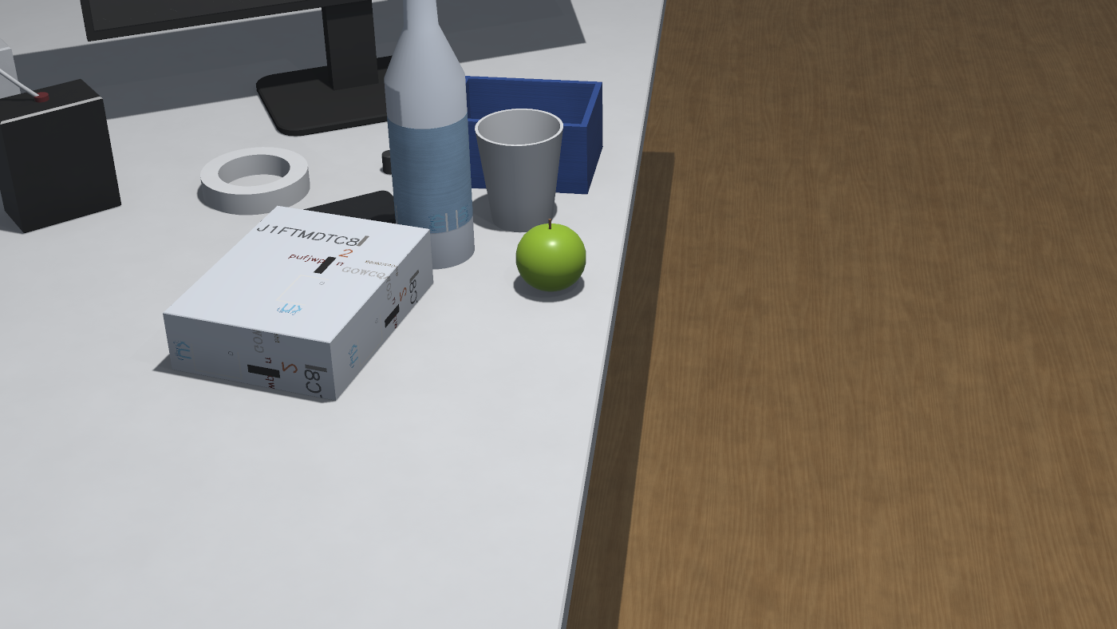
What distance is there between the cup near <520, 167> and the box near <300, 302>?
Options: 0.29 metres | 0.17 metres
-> 0.29 metres
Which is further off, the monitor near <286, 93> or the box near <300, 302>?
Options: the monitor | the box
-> the monitor
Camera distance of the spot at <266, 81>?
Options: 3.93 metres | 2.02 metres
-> 2.02 metres
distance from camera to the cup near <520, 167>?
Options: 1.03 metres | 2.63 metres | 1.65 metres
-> 1.65 metres
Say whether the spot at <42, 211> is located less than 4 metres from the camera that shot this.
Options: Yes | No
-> Yes
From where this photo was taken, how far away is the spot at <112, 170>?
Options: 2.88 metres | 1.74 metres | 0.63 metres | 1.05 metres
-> 1.74 metres
